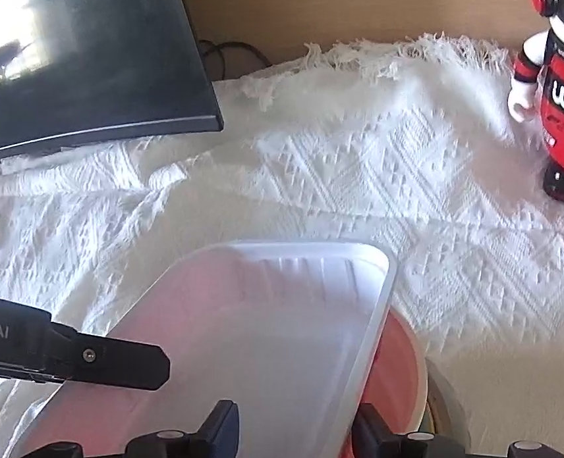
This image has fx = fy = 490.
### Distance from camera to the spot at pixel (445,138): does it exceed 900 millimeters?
No

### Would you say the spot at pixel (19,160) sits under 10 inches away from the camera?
No

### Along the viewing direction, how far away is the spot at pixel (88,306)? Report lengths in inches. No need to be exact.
17 inches

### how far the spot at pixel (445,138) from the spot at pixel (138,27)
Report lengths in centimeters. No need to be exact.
31 centimeters

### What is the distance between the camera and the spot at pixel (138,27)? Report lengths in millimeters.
430 millimeters

